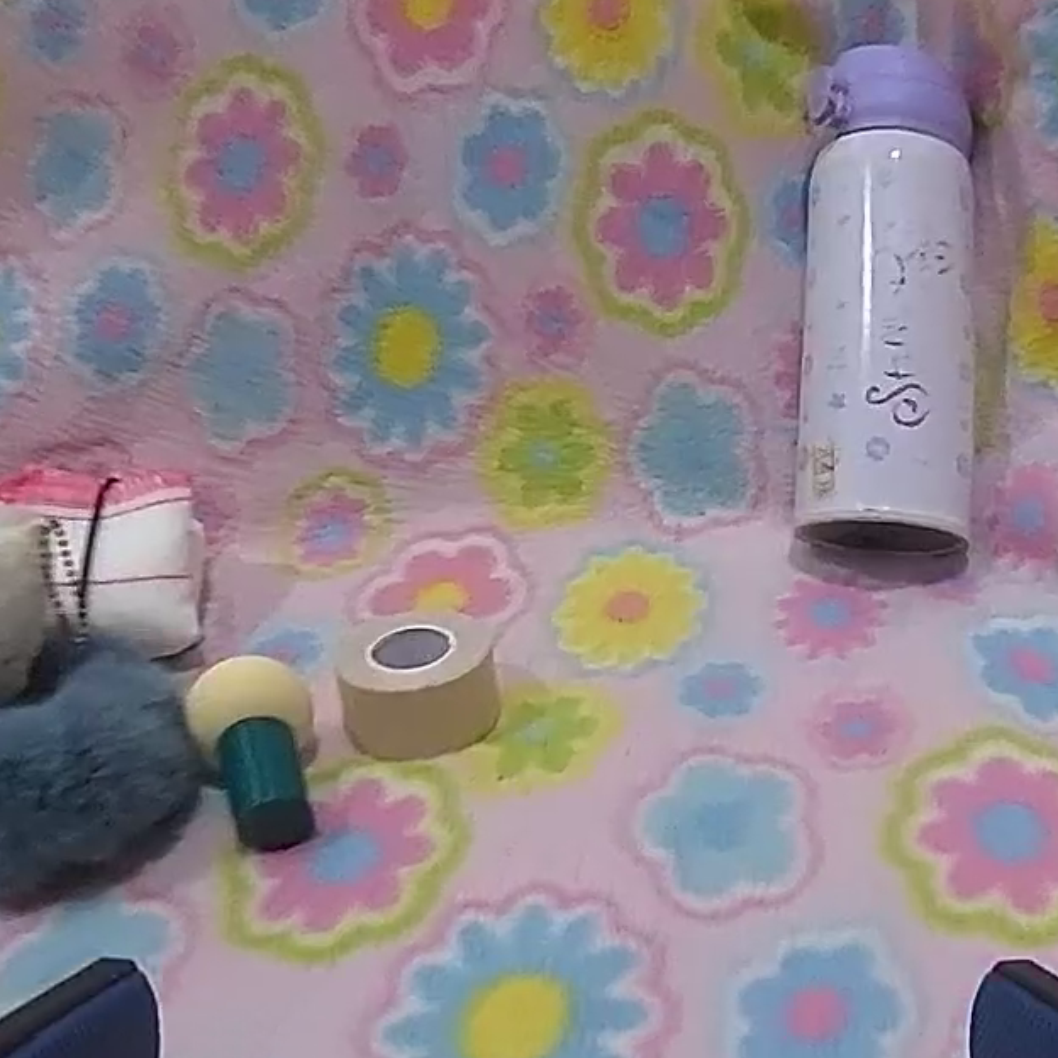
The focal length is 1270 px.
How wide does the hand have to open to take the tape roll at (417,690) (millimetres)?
Around 47mm.
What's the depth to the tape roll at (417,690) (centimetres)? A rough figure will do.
Around 36cm.
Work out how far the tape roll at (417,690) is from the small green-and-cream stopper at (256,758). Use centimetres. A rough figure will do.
Around 5cm.
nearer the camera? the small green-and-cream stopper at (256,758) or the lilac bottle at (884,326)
The small green-and-cream stopper.
